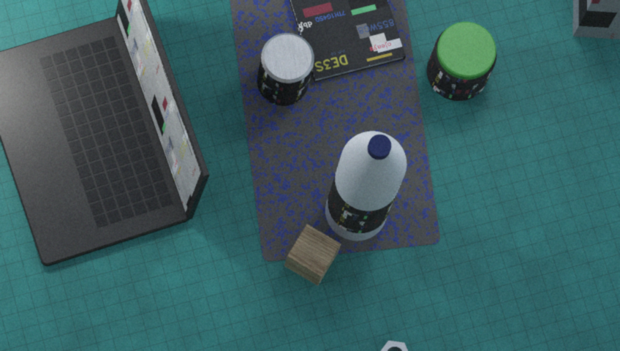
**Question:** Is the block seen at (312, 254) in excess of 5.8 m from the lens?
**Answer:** no

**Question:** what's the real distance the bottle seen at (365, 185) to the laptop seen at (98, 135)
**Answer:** 0.44 m

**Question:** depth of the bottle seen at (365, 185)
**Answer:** 3.04 m

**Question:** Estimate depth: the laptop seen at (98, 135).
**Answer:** 3.27 m

